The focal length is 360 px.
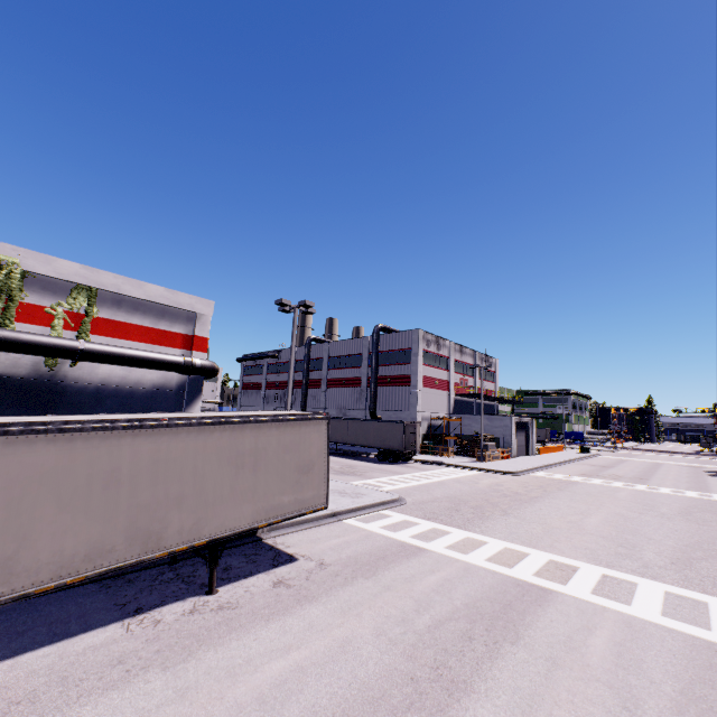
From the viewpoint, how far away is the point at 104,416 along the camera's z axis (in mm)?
8359

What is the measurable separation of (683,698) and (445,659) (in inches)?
147

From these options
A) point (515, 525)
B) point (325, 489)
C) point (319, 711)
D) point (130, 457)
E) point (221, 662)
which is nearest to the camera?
point (319, 711)

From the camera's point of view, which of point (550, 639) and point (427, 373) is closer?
point (550, 639)

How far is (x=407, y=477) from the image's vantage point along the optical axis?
26062 mm

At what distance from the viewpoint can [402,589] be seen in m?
8.92

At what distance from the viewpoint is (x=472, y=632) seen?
23.8 ft

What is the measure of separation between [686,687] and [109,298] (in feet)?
81.3

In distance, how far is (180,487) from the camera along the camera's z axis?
25.4 ft

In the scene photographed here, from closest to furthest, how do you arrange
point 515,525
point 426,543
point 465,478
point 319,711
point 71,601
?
point 319,711 → point 71,601 → point 426,543 → point 515,525 → point 465,478

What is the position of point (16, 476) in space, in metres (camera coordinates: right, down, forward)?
(-5.59, 1.93, 5.86)

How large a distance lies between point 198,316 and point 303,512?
55.1 feet

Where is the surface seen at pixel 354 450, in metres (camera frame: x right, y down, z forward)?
(-0.46, 10.77, 41.78)

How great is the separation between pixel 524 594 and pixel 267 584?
6449 millimetres

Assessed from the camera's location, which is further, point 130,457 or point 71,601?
point 71,601

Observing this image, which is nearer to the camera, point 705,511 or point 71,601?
point 71,601

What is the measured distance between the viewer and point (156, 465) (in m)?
7.41

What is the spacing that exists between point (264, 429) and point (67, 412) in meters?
14.6

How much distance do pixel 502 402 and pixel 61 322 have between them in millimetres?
58309

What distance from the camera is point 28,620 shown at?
6941 mm

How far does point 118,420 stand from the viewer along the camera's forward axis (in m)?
7.00

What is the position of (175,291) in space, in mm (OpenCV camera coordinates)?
(-11089, -4035, 21703)

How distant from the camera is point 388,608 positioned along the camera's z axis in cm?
800
